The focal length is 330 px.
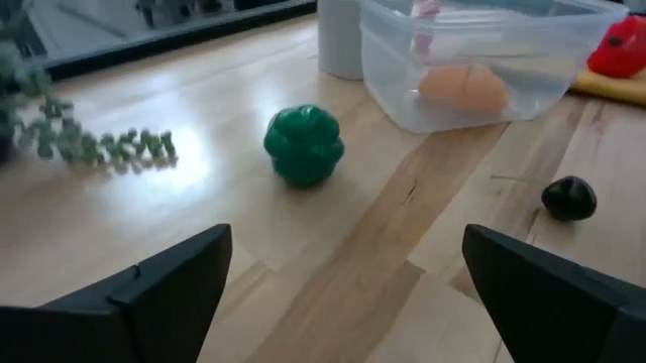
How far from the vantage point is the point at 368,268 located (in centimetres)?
16.4

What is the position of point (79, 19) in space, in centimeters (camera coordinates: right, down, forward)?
(-129.1, -86.7, 170.1)

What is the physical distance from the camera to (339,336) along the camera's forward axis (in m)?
0.139

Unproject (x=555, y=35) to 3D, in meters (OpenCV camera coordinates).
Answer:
(0.152, -0.098, 0.213)

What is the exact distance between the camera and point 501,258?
0.088 m

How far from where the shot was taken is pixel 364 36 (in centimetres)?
26.9

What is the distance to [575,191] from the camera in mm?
178

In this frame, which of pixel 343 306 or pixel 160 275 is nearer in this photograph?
pixel 160 275

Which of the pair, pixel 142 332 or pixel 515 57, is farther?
pixel 515 57

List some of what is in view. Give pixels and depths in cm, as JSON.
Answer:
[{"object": "green toy pepper", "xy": [302, 144], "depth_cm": 18.5}, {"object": "tupperware", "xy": [474, 61], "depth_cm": 21.7}]

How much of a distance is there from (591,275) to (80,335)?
3.81 inches

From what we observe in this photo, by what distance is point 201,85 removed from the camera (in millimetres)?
321

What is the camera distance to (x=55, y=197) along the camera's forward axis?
20.2cm

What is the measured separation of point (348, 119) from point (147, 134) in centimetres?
15.4

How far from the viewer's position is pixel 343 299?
15.1 centimetres

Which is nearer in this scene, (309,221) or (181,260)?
(181,260)

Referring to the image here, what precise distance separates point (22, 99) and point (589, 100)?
453mm

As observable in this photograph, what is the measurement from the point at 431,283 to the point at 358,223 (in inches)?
1.99
